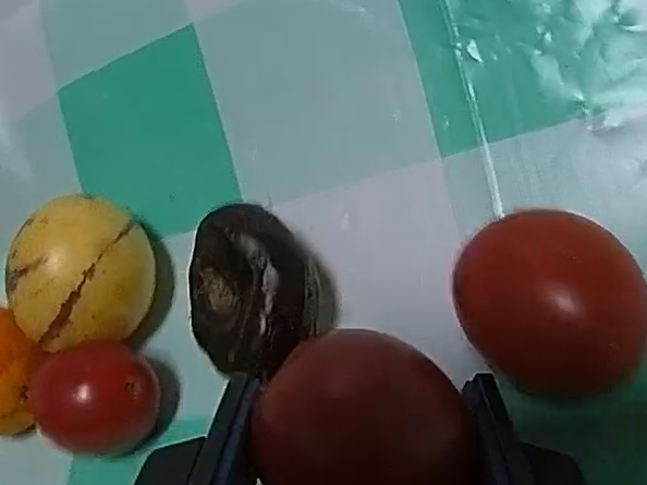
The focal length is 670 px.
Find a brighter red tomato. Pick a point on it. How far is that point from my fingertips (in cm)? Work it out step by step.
Where the fingertips would meet: at (365, 409), depth: about 12.9 cm
Brighter red tomato: at (551, 299), depth: about 11.0 cm
Ahead = object depth - fingertip depth = 11.0 - 12.9 = -1.9 cm
Right of the fingertips: about 3.2 cm
Down from the fingertips: about -2.4 cm
Total distance = sqrt(ahead^2 + right^2 + down^2) = sqrt((-1.9)^2 + 3.2^2 + (-2.4)^2) = 4.4 cm
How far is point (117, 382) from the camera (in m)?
0.15
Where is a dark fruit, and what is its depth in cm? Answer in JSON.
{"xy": [252, 287], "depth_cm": 14.3}
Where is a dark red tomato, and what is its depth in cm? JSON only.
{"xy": [361, 450], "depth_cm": 9.7}
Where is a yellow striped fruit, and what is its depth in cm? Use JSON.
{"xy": [82, 271], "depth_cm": 16.1}
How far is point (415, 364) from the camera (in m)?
0.11
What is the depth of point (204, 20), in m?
0.18
